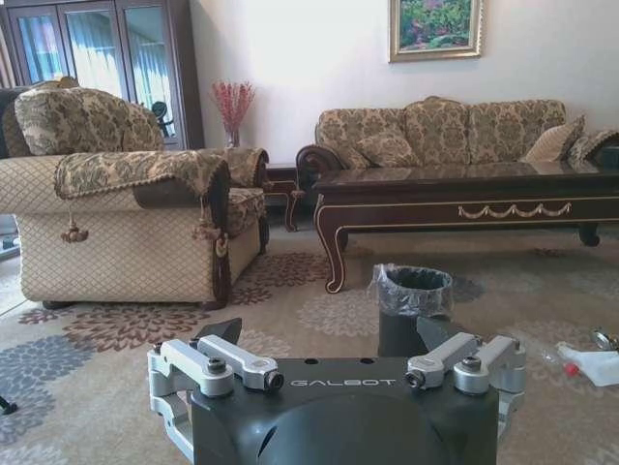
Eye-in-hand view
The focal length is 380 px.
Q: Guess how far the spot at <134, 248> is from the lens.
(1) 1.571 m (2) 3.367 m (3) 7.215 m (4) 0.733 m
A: (1) 1.571 m
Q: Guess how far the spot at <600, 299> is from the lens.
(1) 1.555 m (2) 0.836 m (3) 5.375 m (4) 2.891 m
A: (1) 1.555 m
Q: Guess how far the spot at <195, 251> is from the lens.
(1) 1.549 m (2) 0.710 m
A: (1) 1.549 m
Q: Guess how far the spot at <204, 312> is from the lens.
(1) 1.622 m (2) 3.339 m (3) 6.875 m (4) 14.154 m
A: (1) 1.622 m
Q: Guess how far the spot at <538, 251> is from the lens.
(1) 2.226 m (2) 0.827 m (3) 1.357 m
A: (1) 2.226 m
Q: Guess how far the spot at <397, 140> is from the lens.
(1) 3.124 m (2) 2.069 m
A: (1) 3.124 m
